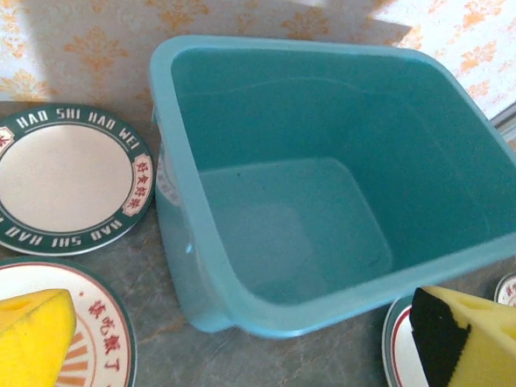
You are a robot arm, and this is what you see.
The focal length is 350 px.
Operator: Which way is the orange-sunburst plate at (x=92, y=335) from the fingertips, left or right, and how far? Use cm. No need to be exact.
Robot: left 13 cm
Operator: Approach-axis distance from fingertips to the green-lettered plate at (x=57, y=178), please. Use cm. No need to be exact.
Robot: 25 cm
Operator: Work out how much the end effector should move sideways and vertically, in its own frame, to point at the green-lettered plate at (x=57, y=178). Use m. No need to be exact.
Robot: left 0.19 m and down 0.09 m
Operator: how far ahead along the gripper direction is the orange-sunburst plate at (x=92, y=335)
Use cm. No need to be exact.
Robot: 14 cm
